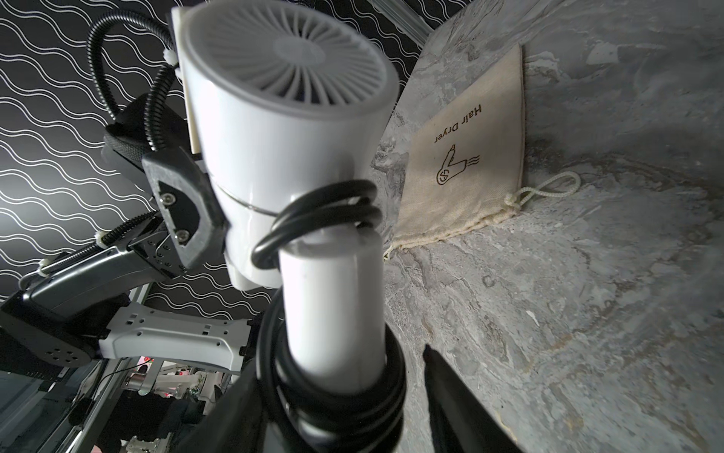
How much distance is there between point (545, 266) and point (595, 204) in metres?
0.060

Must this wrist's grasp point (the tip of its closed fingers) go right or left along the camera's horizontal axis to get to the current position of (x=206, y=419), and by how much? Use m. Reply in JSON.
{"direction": "left", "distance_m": 0.036}

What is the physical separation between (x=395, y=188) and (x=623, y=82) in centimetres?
32.7

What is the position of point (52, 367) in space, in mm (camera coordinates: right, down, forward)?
(-377, 172, 319)

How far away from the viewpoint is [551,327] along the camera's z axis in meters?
0.200

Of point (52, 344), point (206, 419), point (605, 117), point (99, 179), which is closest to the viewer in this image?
point (206, 419)

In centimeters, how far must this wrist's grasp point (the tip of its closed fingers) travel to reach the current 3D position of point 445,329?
22.5

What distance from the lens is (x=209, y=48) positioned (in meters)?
0.064

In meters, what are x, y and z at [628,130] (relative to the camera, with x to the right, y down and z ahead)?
(0.226, -0.069, 0.204)

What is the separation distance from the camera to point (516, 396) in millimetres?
202

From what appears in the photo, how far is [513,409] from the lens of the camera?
0.201m

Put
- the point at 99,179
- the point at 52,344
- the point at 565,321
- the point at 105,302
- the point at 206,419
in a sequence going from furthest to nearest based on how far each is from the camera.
the point at 99,179 → the point at 105,302 → the point at 52,344 → the point at 565,321 → the point at 206,419

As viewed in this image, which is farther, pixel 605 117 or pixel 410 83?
pixel 410 83

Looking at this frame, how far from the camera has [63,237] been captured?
1.866 feet

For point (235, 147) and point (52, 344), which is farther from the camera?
point (52, 344)

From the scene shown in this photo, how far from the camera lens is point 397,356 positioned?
90 millimetres

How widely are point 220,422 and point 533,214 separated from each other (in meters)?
0.285

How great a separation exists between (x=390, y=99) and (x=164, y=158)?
5.42 inches

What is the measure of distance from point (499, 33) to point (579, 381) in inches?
17.76

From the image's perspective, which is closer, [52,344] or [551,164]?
[551,164]

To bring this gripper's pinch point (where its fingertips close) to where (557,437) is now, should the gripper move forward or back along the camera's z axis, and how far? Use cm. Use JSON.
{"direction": "forward", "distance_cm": 7.9}

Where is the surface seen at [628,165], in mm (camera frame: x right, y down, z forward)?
(216, -40, 196)

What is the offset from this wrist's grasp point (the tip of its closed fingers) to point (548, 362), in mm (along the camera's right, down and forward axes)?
(151, 50, 98)

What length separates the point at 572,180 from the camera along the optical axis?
0.746 ft

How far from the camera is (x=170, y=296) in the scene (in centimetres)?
65.6

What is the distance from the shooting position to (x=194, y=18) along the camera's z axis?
2.63 inches
